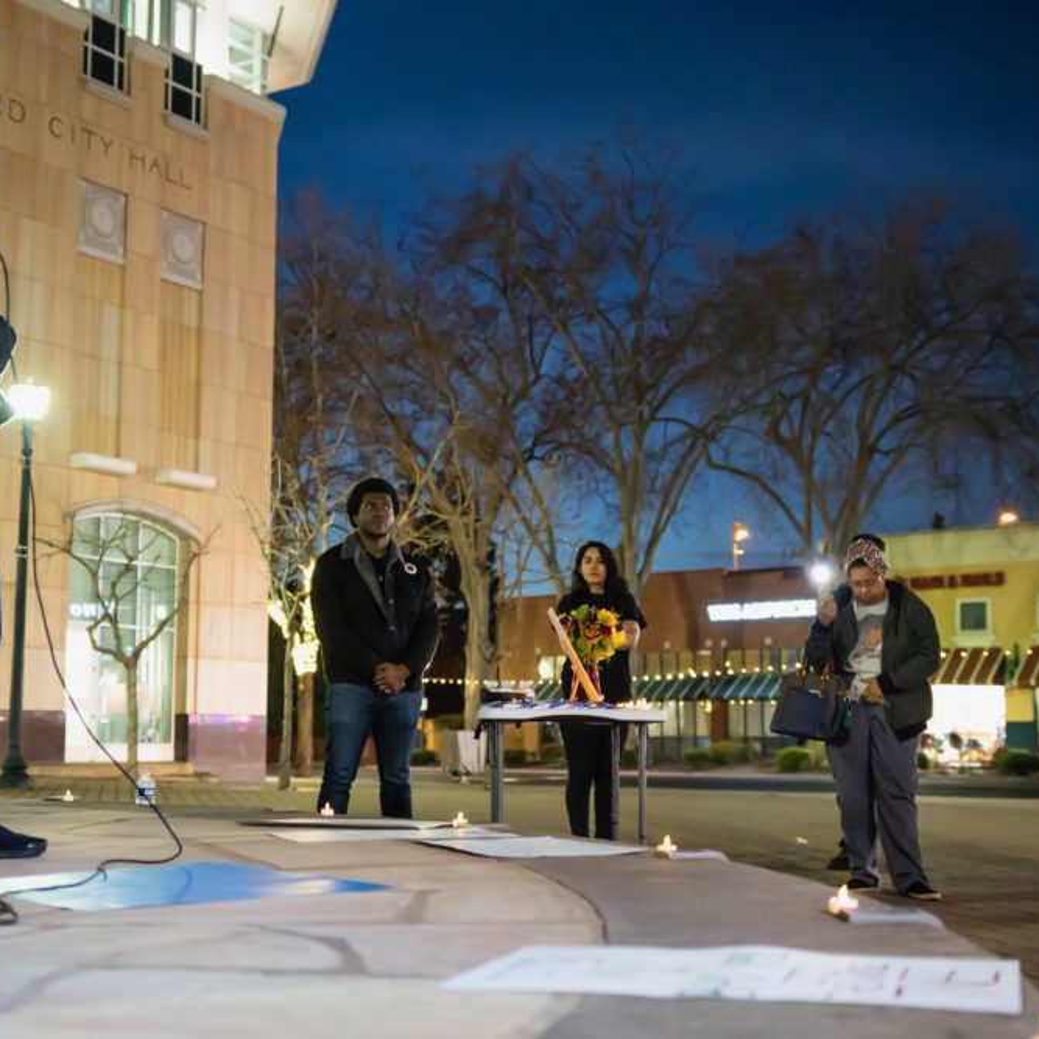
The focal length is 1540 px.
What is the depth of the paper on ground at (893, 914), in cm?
332.8
